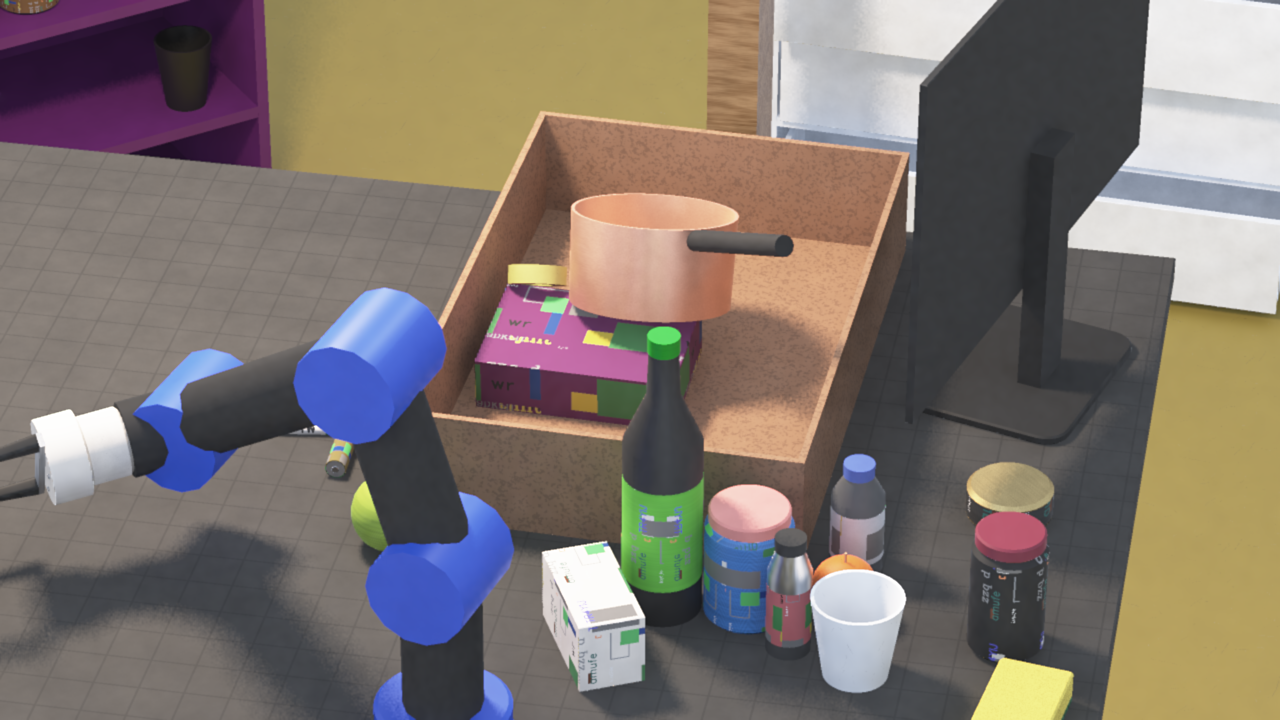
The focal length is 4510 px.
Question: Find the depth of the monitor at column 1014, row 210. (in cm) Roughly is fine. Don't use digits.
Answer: four hundred forty-five centimetres

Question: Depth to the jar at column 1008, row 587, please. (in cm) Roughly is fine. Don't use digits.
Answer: four hundred fifteen centimetres

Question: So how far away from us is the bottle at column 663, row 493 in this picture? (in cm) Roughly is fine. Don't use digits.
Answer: four hundred sixteen centimetres

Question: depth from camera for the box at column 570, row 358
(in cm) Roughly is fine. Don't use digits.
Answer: four hundred fifty-three centimetres

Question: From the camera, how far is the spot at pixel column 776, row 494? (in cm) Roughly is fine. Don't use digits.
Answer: four hundred twenty-two centimetres

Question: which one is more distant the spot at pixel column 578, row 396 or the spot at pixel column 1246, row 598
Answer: the spot at pixel column 1246, row 598

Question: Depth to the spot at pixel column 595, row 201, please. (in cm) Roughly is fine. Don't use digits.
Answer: four hundred sixty-three centimetres

